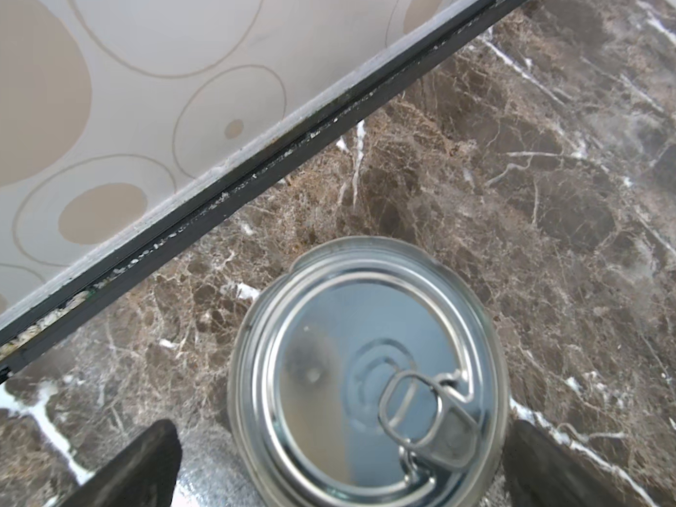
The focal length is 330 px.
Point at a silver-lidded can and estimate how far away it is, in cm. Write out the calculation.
Pixel: (368, 390)
Edges: (228, 391), (508, 391)
Span in the image = 508 - 228 = 280 px
Physical span ≈ 8.6 cm
Depth = focal length × physical span / span in the image = 330 × 8.6 / 280 = 10.1 cm
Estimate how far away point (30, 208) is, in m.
0.194
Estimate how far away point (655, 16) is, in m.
0.320
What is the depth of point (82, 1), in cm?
14.2
